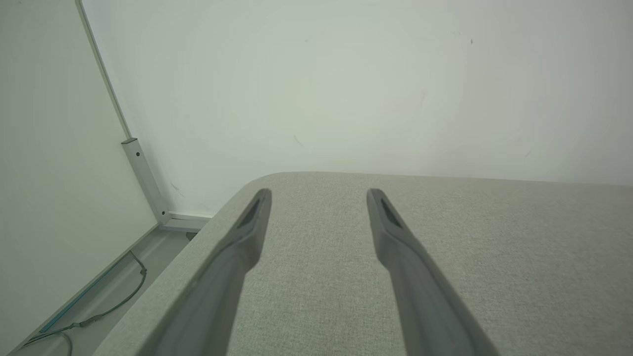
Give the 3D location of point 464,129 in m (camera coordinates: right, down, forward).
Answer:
(0.339, -0.110, 0.547)

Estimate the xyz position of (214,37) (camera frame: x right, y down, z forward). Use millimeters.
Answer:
(-239, -328, 546)

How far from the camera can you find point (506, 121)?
52.2 cm

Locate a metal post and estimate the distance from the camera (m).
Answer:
[145, 179], 0.722 m

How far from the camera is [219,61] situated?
0.571 meters

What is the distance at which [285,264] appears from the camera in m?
0.282

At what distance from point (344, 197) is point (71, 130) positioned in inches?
25.78

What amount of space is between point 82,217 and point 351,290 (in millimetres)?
698

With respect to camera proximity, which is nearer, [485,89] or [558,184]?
[558,184]

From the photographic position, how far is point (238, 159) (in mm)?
697

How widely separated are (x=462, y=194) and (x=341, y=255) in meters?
0.235

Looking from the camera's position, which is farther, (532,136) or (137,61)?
(137,61)

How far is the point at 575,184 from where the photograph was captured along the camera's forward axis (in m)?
0.404

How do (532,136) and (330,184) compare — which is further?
(532,136)

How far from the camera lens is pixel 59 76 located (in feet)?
1.640

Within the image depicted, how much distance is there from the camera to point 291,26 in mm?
509

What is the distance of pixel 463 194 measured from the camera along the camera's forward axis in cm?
37.9

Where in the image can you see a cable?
[88,322]

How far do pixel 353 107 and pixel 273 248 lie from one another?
394 millimetres
